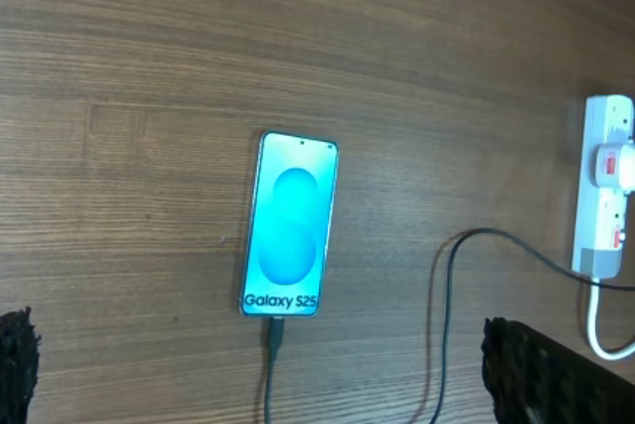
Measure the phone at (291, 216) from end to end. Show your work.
True size ~ 14.5 cm
Edge pixels: (279, 315), (301, 136)
Size in the image = sqrt((301 - 279)**2 + (315 - 136)**2) = 180 px
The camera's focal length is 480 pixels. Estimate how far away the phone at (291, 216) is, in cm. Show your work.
Depth = focal length * true size / size in the image = 480 * 14.5 / 180 = 38.7 cm
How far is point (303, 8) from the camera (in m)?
0.397
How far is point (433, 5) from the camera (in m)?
0.454
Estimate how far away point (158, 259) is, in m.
0.354
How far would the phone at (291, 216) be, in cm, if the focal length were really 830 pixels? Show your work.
Depth = focal length * true size / size in the image = 830 * 14.5 / 180 = 66.9 cm
